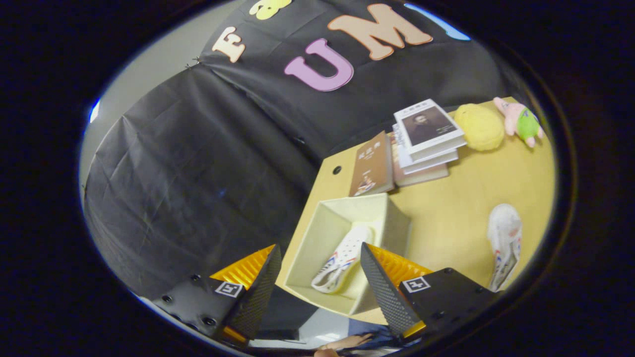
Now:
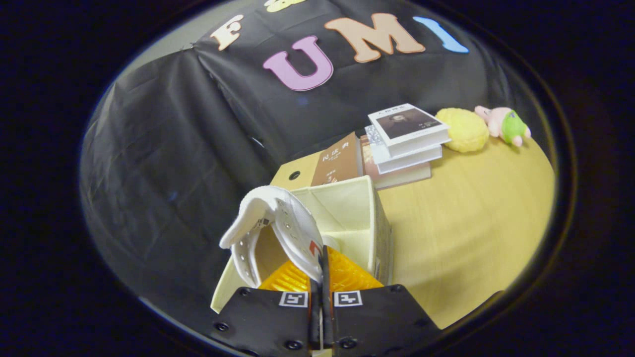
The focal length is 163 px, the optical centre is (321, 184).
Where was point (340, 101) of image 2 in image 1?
[367, 97]
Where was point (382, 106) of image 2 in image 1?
[407, 99]
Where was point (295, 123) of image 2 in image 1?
[331, 121]
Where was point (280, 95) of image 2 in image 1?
[310, 97]
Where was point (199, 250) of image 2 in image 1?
[263, 242]
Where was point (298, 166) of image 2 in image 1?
[339, 160]
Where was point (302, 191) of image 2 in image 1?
[345, 199]
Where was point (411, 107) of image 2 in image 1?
[432, 105]
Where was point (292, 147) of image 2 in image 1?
[332, 141]
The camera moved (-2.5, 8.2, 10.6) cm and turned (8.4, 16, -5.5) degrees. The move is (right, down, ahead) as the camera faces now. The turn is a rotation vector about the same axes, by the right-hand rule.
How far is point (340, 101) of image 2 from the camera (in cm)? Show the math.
In image 1: (367, 97)
Lens distortion: too large to triangulate
Estimated depth ≈ 70.3 cm
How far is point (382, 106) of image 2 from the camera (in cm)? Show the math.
In image 1: (407, 99)
Lens distortion: too large to triangulate
Estimated depth ≈ 67.1 cm
